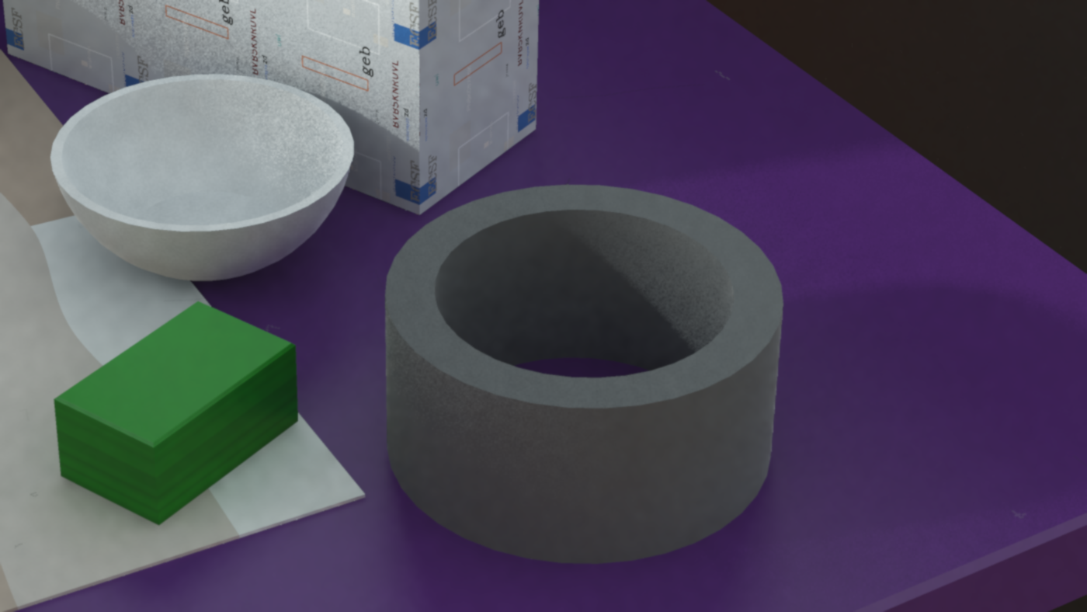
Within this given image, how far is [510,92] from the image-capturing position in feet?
2.85

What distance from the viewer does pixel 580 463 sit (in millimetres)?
701

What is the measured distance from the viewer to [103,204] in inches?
32.59

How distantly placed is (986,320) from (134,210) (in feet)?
0.81

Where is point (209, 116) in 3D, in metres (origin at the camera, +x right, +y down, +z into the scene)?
(-0.098, -0.056, 0.850)

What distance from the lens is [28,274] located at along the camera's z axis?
81.7 cm

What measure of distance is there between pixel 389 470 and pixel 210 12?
0.591 feet

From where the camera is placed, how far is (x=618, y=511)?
27.95 inches

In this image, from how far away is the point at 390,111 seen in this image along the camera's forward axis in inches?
32.84

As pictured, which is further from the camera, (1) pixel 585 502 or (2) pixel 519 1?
(2) pixel 519 1

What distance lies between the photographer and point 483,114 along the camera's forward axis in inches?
33.83

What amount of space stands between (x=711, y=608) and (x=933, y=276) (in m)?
0.16

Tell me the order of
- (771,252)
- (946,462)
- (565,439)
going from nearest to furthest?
(565,439) → (946,462) → (771,252)

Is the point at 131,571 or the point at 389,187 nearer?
the point at 131,571

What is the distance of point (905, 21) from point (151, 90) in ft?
1.37

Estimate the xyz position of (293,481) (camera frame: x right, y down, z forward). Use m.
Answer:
(-0.064, 0.045, 0.741)

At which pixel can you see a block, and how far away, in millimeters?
(176, 412), 721 millimeters

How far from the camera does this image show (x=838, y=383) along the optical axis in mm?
784
